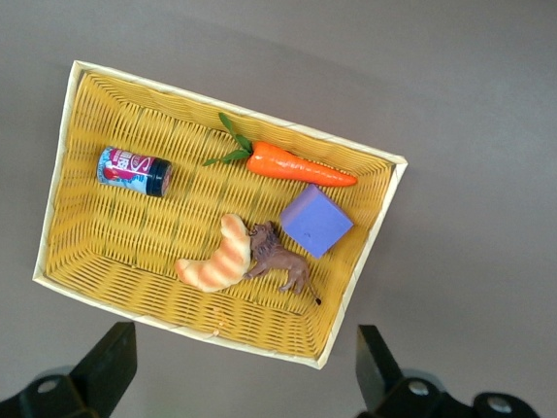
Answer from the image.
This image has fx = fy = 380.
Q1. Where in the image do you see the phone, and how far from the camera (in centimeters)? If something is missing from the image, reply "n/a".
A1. n/a

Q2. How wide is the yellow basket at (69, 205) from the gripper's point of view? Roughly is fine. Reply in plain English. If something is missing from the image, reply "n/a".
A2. 38 cm wide.

